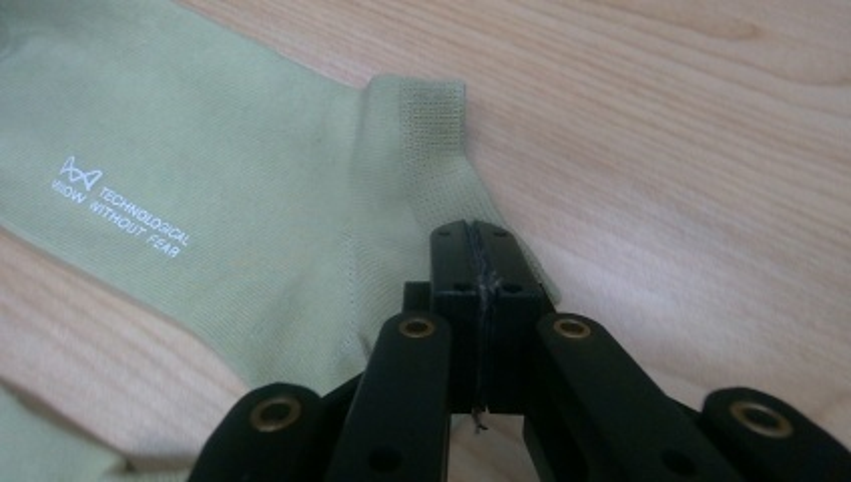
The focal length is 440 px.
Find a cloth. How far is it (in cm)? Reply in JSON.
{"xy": [243, 185], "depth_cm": 12.1}
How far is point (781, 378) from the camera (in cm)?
10.8
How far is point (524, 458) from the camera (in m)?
0.10
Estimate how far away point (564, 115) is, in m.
0.13
